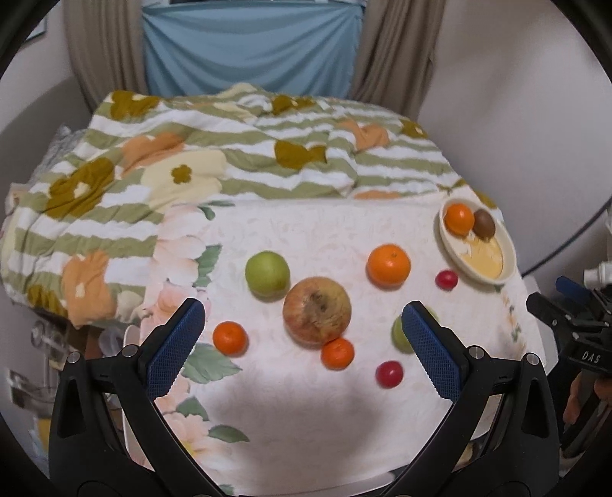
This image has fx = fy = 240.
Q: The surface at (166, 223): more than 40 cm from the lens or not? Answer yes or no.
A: no
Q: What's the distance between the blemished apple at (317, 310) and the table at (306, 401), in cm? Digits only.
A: 10.8
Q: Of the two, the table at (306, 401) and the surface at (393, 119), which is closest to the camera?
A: table at (306, 401)
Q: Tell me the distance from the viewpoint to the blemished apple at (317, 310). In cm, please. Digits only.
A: 21.7
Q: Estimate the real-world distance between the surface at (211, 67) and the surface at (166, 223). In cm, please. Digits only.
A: 129.2
